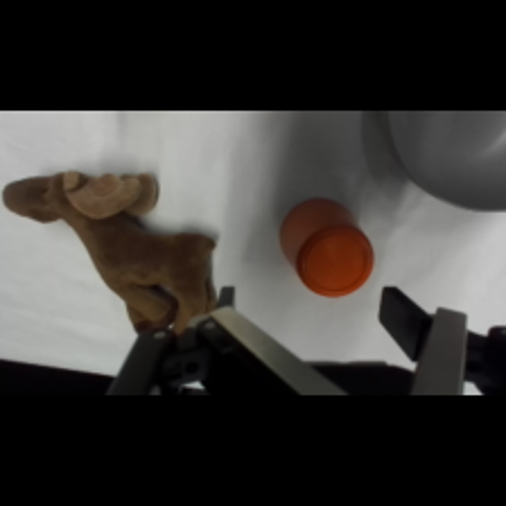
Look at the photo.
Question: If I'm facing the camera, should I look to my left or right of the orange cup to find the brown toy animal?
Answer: Right

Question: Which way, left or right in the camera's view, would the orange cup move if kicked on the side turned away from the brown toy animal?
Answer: Left

